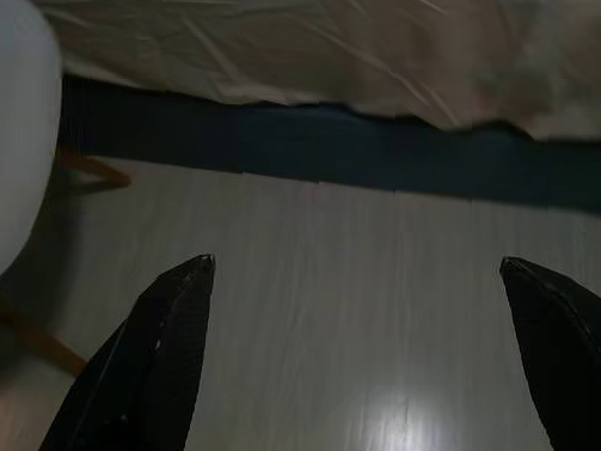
Which is nearer to the camera, would you say: the spot at pixel 435,189 or the spot at pixel 90,37?
the spot at pixel 90,37
Camera-to-spot at pixel 350,268 range? Roughly is fine.
33 in
whats closer to the camera the spot at pixel 108,184 or the spot at pixel 514,6
the spot at pixel 514,6
How far would I have to move to get from the spot at pixel 435,189 to the spot at pixel 108,184 in a straight line? Roughly is fine.
24 in
From this vantage point, how far off is the spot at pixel 428,302? Roughly is fine.
31 in
